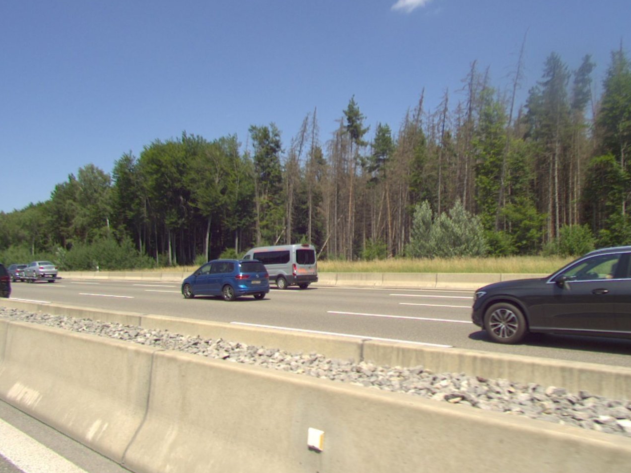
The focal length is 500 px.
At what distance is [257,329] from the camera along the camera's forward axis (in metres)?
11.1

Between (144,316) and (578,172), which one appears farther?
(578,172)

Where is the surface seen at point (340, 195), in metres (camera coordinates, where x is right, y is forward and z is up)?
(3.60, 70.01, 5.48)

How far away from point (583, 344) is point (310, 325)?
18.9ft

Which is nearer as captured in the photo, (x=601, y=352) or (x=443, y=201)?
(x=601, y=352)

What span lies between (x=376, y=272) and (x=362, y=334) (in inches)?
954

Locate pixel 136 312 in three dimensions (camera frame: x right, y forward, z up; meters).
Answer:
(-5.70, 15.84, -2.37)

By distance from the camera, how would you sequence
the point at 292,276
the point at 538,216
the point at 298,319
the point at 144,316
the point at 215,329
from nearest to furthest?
the point at 215,329
the point at 298,319
the point at 144,316
the point at 292,276
the point at 538,216

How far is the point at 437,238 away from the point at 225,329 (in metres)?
35.7

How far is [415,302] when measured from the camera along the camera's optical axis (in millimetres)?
18396

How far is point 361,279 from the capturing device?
29.7m

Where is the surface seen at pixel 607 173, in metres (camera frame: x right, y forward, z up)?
(31.24, 52.85, 6.53)

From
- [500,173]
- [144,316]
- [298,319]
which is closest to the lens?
[298,319]

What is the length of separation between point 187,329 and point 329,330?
3297 mm

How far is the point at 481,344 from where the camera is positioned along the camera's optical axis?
335 inches

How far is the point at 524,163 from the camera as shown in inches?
2158

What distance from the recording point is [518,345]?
8506 millimetres

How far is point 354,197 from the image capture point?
76015 mm

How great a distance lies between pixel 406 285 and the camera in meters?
27.4

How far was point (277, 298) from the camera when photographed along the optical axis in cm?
1771

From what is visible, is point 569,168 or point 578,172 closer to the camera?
point 578,172

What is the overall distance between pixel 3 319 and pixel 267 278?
10923 millimetres

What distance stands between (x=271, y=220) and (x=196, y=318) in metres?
64.8
